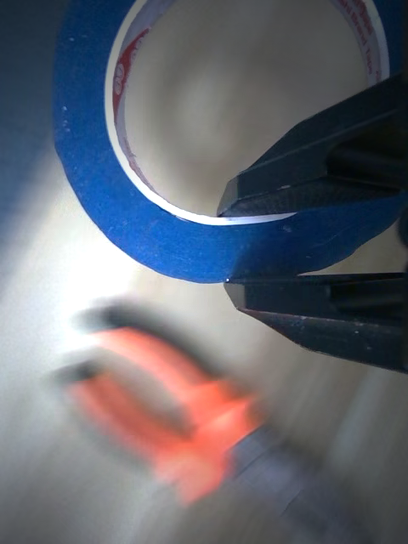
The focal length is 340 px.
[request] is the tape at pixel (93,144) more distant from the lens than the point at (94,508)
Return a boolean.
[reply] False
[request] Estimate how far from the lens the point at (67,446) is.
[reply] 17.8 cm.
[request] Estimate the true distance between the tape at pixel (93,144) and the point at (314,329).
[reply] 8.4 cm.
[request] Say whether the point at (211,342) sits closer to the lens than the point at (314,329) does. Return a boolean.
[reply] False
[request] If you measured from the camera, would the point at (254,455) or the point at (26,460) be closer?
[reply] The point at (254,455).
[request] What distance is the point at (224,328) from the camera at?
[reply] 16.0 cm.
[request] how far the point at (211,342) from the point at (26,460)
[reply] 12.8 cm.
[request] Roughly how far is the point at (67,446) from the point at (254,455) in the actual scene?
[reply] 10.6 cm.
